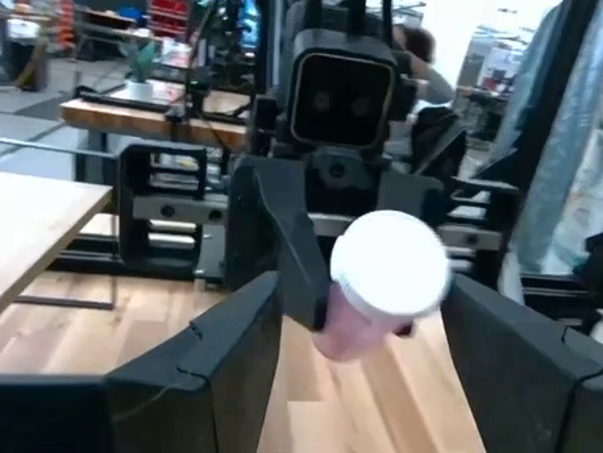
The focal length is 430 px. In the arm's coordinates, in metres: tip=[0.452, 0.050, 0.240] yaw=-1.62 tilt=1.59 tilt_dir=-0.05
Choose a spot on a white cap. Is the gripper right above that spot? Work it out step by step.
White cap: pixel (391, 264)
Going straight down, the gripper lands at: (371, 293)
Error right in the picture ≈ 0.002 m
Error up in the picture ≈ -0.008 m (measured parallel to the ground, though from here the point appears above the landing spot)
Picture right, in the arm's axes = (cos(yaw), sin(yaw)) = (cos(-1.62), sin(-1.62)) = (-0.049, -0.999)
Picture up, in the arm's axes = (-sin(yaw), cos(yaw)) = (0.999, -0.049)
Move = error right × picture right + error up × picture up = 0.002 × (-0.049, -0.999) + (-0.008) × (0.999, -0.049) = (-0.008, -0.002) m
New position = tip + move = (0.452, 0.050) + (-0.008, -0.002) = (0.444, 0.048) m
Distance to move = √((-0.008)² + (-0.002)²) = 0.008 m
Lined up (within 0.02 m)? 0.008 < 0.02, so yes
